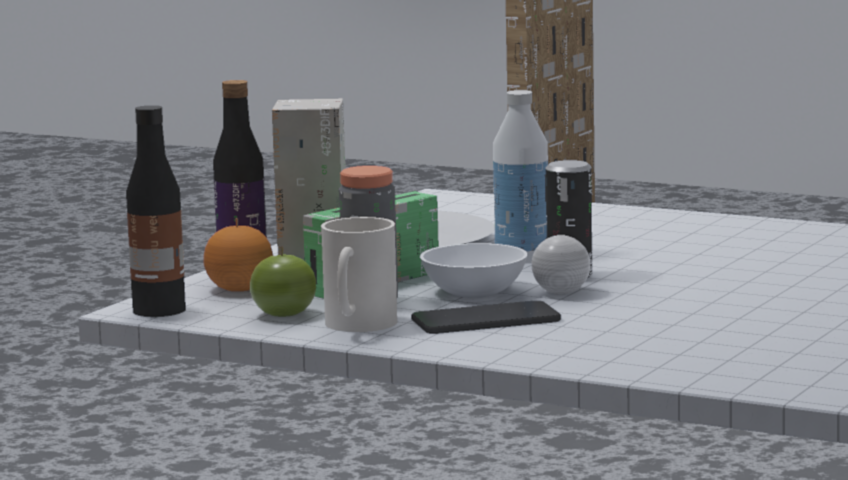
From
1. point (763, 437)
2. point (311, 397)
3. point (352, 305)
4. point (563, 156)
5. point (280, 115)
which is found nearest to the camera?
point (352, 305)

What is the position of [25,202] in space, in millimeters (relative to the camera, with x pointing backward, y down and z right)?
(-7353, -118, -1254)

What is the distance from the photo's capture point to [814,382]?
2.276 meters

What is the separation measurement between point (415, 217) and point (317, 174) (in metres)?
0.125

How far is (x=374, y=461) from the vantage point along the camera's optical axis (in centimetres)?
467.8

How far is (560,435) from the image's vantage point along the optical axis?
481.5 centimetres

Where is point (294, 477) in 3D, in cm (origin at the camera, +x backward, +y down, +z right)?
(-459.1, 46.7, -25.4)

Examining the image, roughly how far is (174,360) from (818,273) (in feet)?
9.677

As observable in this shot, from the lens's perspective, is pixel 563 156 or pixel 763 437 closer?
pixel 763 437

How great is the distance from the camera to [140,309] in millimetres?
2602

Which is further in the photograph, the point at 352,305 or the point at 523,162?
the point at 523,162

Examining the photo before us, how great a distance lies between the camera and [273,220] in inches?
275.02

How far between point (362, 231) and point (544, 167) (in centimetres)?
32.4

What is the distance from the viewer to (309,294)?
256.5 cm

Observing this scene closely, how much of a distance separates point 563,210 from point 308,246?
0.297m

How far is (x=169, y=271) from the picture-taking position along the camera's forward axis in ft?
8.501

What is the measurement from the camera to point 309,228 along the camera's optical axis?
104.58 inches
